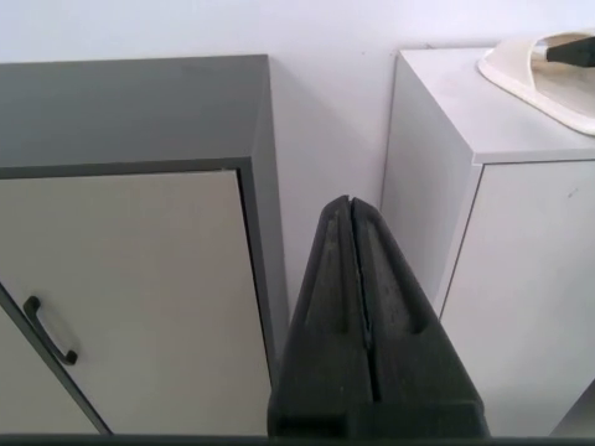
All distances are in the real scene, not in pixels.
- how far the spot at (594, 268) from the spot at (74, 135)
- approx. 476 mm
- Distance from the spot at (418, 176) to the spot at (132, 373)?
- approx. 391 mm
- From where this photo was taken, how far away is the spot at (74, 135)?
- approx. 339 mm
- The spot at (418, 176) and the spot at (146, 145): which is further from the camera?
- the spot at (418, 176)
